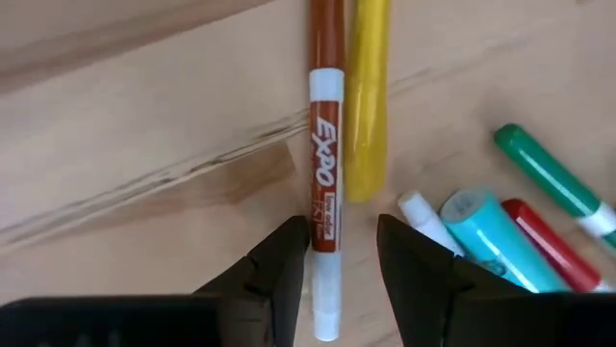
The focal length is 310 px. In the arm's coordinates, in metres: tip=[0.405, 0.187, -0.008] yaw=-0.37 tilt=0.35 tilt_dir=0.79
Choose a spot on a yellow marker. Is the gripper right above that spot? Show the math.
Yellow marker: at (367, 96)
Where the gripper would land: (340, 227)
Error right in the image: about 0.006 m
Error up in the image: about 0.043 m
Image right, in the arm's axes = (cos(yaw), sin(yaw)) = (cos(-0.37), sin(-0.37)) = (0.932, -0.362)
Image up, in the arm's axes = (-sin(yaw), cos(yaw)) = (0.362, 0.932)
Move = error right * image right + error up * image up = 0.006 * (0.932, -0.362) + 0.043 * (0.362, 0.932) = (0.021, 0.038) m
Target = tip + move = (0.405, 0.187) + (0.021, 0.038) = (0.426, 0.225) m
Length of the move = sqrt(0.021^2 + 0.038^2) = 0.043 m
Lined up (within 0.02 m)? 0.043 >= 0.02, so no
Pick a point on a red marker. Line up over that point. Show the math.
Red marker: at (323, 173)
Where the gripper would land: (340, 227)
Error right in the image: about -0.009 m
Error up in the image: about 0.019 m
Image right, in the arm's axes = (cos(yaw), sin(yaw)) = (cos(-0.37), sin(-0.37)) = (0.932, -0.362)
Image up, in the arm's axes = (-sin(yaw), cos(yaw)) = (0.362, 0.932)
Move = error right * image right + error up * image up = -0.009 * (0.932, -0.362) + 0.019 * (0.362, 0.932) = (-0.002, 0.021) m
Target = tip + move = (0.405, 0.187) + (-0.002, 0.021) = (0.403, 0.208) m
Length of the move = sqrt((-0.002)^2 + 0.021^2) = 0.021 m
Lined up before moving (within 0.02 m)? 0.021 >= 0.02, so no
